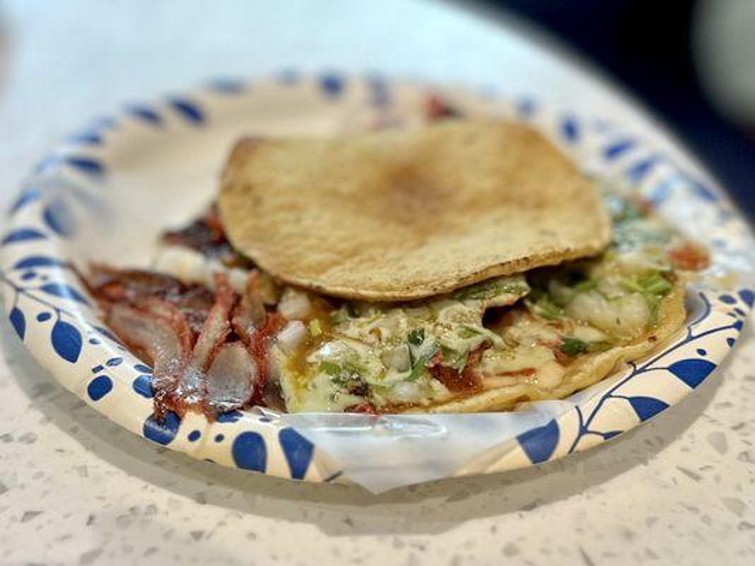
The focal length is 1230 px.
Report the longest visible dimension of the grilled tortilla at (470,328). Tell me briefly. Probably 13.3 centimeters.
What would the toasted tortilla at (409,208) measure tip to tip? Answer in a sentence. I'd put the toasted tortilla at (409,208) at 11.0 centimeters.
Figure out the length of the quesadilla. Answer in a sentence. My estimate is 16.3 centimeters.
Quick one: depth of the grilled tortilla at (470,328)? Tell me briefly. Depth: 31.4 centimeters.
